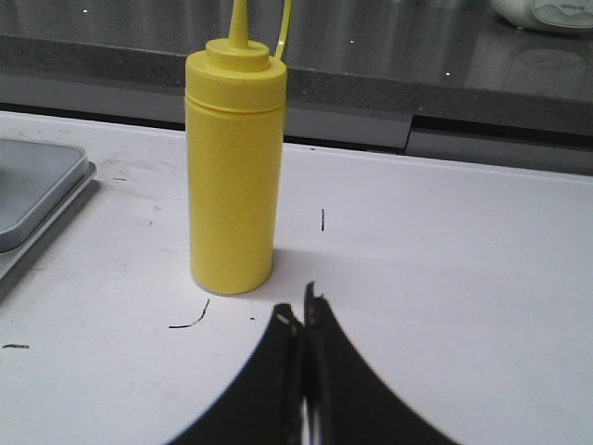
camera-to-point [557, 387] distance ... 298mm.
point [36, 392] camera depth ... 261mm.
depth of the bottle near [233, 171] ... 279mm.
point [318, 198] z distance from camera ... 470mm.
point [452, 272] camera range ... 389mm.
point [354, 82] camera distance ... 522mm.
